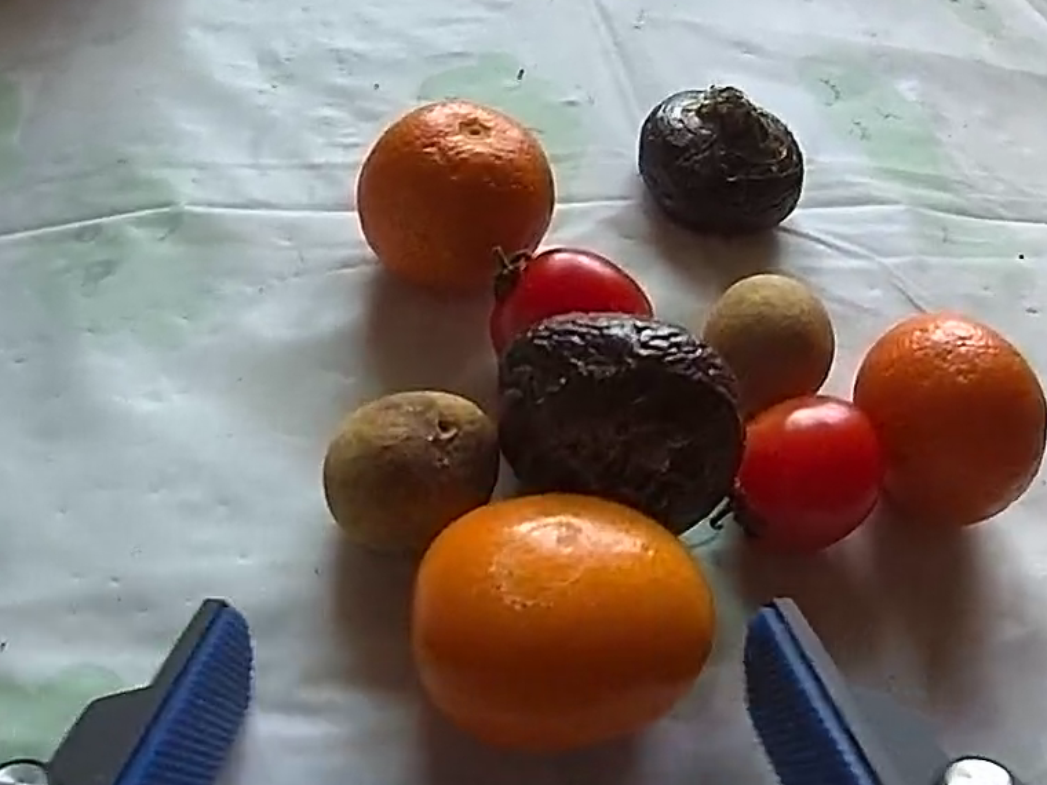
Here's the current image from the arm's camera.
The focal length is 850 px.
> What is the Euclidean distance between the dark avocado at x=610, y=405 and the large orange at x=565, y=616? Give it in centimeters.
They're about 3.2 centimeters apart.
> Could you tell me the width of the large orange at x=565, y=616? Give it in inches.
I'd estimate 1.5 inches.
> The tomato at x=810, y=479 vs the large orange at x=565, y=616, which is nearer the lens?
The large orange is the nearer one.
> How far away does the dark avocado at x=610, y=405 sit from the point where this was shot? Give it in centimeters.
Roughly 11.7 centimeters.
